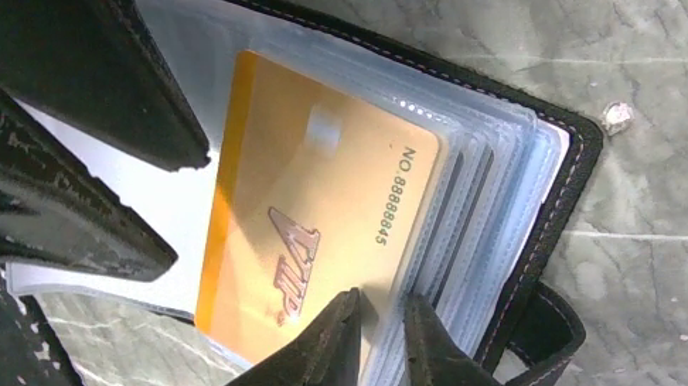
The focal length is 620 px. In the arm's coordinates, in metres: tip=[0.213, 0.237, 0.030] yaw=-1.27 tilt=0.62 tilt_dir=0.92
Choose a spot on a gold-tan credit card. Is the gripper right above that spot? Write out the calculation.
Gold-tan credit card: at (327, 161)
Spot straight below the gripper: (379, 306)
Error right in the image ≈ -0.013 m
Error up in the image ≈ 0.035 m
Image right, in the arm's axes = (cos(yaw), sin(yaw)) = (cos(-1.27), sin(-1.27)) = (0.296, -0.955)
Image up, in the arm's axes = (-sin(yaw), cos(yaw)) = (0.955, 0.296)
Move = error right · image right + error up · image up = -0.013 · (0.296, -0.955) + 0.035 · (0.955, 0.296) = (0.030, 0.023) m
Goal = tip + move = (0.213, 0.237) + (0.030, 0.023) = (0.243, 0.260) m
Distance to move = √(0.030² + 0.023²) = 0.038 m
Lined up (within 0.02 m)? 0.038 ≥ 0.02, so no
